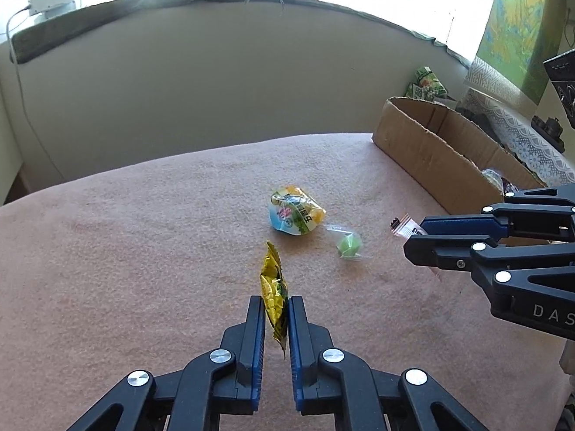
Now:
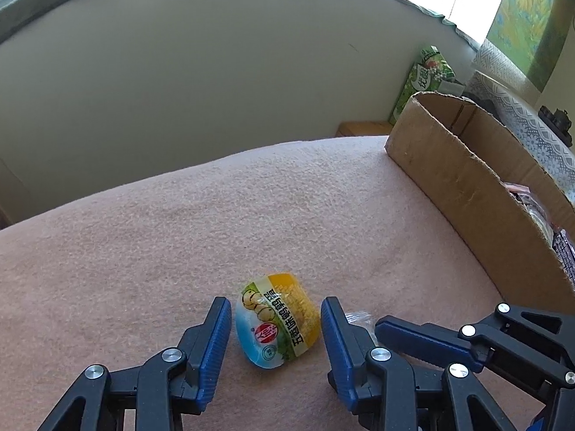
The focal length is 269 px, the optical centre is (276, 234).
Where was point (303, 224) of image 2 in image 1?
[314, 175]
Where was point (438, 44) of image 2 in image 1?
[431, 64]
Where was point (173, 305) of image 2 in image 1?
[233, 209]
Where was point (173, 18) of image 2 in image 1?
[205, 43]
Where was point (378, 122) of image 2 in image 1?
hidden
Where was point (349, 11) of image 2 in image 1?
[350, 39]
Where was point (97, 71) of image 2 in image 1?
[140, 83]
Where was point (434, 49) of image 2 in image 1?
[427, 69]
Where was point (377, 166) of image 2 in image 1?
[365, 149]
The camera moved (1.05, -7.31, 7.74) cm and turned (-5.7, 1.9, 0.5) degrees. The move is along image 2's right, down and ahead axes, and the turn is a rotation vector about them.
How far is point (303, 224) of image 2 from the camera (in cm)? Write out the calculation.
In image 1: (314, 175)
Lens distortion: small
With the camera's turn undone = (314, 175) rotated by (5.7, -1.9, -0.5) degrees = (305, 146)
Disparity in y = 146 − 224 = -78 px
Pixels from centre = 146 − 234 = -88 px
Depth = (focal length × move down − pixels from centre × move ahead) / disparity = (269 × (-7.31) − (-88) × 7.74) / (-78) = (-1966.39 − (-681.12)) / (-78) = -1285.27 / (-78) = 16.5 cm
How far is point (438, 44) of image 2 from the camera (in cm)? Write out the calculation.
In image 1: (431, 64)
Lens distortion: too large to triangulate
Depth ≈ 58.6 cm
